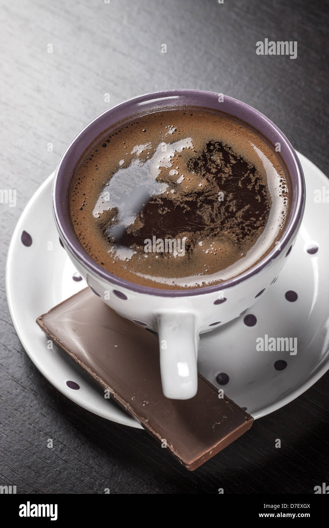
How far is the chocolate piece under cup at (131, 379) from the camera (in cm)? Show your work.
Edges: (64, 300), (224, 448)
Real size ≈ 8.0 cm
Size in pixels = √((224 − 64)² + (448 − 300)²) = 218 px
Focal length ≈ 1350 px
Depth = focal length × real size / size in pixels = 1350 × 8.0 / 218 = 49.5 cm
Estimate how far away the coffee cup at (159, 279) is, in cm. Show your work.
Edges: (206, 92), (169, 397)
Real size ≈ 10.8 cm
Size in pixels = √((206 − 169)² + (397 − 92)²) = 307 px
Depth = focal length × real size / size in pixels = 1350 × 10.8 / 307 = 47.5 cm
